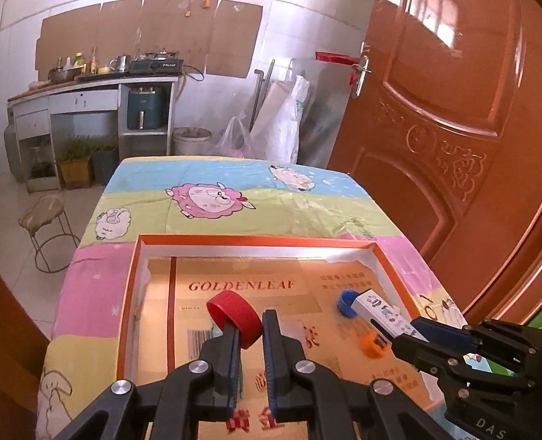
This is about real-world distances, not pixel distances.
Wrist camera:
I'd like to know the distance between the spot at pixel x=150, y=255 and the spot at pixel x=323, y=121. 150 cm
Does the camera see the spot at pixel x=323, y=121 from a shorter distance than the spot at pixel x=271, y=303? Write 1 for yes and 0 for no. 0
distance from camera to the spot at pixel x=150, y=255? 25 cm
